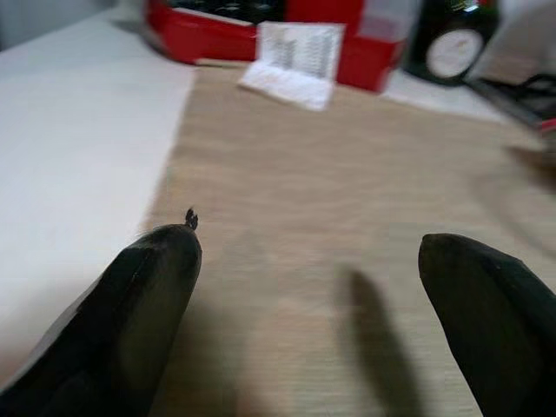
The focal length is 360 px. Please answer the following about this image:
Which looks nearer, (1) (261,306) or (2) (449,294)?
(2) (449,294)

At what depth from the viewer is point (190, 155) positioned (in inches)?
7.47

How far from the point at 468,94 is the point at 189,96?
0.38 m

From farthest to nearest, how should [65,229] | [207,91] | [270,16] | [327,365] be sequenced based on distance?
1. [270,16]
2. [207,91]
3. [65,229]
4. [327,365]

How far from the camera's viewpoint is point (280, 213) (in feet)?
0.54

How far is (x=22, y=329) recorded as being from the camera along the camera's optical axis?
0.322 feet

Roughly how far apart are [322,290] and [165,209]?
73mm

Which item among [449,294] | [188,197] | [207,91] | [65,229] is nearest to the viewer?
[449,294]

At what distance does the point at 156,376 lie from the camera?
76 mm

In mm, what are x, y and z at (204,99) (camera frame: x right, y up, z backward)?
(-55, 80, -256)

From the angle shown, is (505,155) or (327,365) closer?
(327,365)

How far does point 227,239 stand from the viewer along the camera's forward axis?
0.14 m

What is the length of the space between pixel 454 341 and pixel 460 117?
13.05 inches

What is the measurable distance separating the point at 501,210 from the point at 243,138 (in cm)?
16.1

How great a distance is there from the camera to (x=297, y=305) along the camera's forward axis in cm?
12.5

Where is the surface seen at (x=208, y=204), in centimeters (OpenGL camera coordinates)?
(-3.2, 0.3, -15.9)

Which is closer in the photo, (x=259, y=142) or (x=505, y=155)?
(x=259, y=142)

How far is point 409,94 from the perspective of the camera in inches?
15.57

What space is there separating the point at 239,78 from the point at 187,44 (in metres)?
0.06

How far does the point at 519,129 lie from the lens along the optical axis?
1.214 ft

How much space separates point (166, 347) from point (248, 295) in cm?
4.6

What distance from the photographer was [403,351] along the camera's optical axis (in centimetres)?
11.9

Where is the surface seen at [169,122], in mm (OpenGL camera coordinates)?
(-68, 54, -218)
